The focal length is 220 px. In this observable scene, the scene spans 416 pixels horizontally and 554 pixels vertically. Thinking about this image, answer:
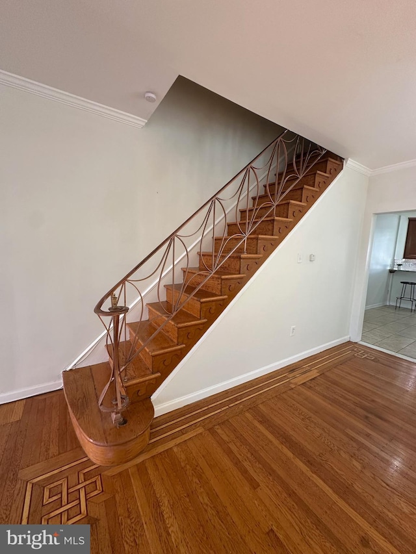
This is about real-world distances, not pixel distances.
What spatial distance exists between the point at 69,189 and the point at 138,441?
2.19m

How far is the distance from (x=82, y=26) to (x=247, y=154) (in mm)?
2420

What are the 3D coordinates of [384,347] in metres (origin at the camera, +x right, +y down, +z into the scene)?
(2.76, 1.10, 3.42)

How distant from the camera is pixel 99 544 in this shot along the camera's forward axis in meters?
1.05

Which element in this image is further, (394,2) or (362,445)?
(362,445)

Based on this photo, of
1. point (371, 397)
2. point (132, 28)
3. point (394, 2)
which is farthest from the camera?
point (371, 397)

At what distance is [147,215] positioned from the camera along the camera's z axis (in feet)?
8.23

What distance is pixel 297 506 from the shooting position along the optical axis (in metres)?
1.25

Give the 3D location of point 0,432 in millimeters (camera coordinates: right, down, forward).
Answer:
(-1581, 1188, 1664)

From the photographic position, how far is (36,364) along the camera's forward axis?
2074mm

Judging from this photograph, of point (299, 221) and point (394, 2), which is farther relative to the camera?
point (299, 221)

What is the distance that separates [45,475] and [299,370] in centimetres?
254

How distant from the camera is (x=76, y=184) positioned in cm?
208

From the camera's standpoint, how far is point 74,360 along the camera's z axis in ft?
7.38

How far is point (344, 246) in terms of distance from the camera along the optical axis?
10.5ft

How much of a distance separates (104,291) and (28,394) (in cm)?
116

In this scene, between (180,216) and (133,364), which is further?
(180,216)

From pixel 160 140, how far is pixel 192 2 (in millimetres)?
1505

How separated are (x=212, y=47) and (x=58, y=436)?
289cm

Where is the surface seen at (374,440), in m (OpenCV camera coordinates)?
(1.31, 1.30, 1.73)

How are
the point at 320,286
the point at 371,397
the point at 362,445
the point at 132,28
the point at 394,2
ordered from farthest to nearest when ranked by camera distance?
the point at 320,286
the point at 371,397
the point at 362,445
the point at 132,28
the point at 394,2

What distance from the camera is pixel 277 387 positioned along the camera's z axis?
92.7 inches

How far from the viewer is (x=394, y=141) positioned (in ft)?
7.77
